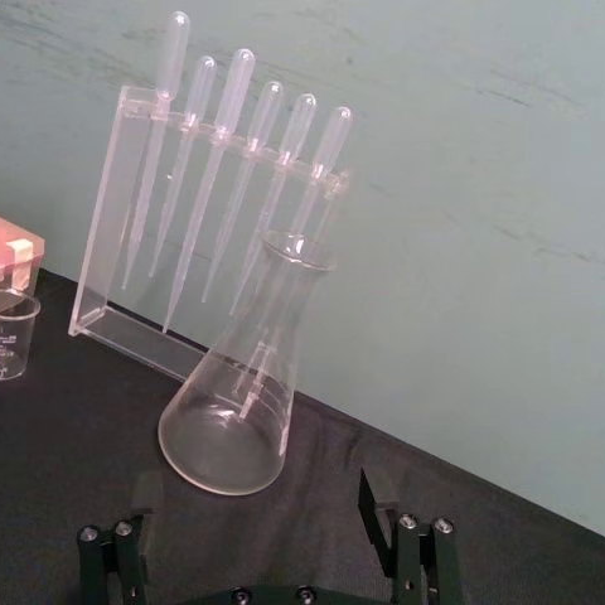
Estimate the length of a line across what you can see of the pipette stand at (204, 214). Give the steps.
Real span: about 18.3 cm
Edges: (147, 364), (236, 133)
Span in pixels = sqrt((236 - 147)^2 + (364 - 133)^2) = 248 px
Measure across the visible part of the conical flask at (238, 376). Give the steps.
Real span: about 16.0 cm
Edges: (209, 491), (275, 232)
Span in pixels = sqrt((275 - 209)^2 + (491 - 232)^2) = 267 px
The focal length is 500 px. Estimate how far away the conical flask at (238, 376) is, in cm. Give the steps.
Depth = focal length * real span / span in pixels = 500 * 16.0 / 267 = 30.0 cm
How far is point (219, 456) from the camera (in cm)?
31.7
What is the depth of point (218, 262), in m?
0.361
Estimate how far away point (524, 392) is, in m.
0.602
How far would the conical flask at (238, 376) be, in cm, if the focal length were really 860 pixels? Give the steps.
Depth = focal length * real span / span in pixels = 860 * 16.0 / 267 = 51.5 cm
